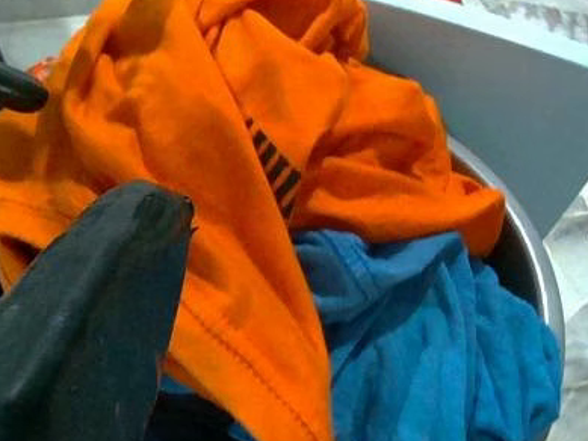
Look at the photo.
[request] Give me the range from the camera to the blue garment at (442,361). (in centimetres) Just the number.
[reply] 27.1
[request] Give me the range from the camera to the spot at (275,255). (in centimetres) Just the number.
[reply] 23.9
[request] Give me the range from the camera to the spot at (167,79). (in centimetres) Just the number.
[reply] 24.6
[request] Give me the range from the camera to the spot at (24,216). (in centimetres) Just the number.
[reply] 25.7
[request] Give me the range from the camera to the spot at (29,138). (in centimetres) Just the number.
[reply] 27.3
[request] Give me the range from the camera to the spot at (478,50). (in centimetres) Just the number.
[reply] 38.5
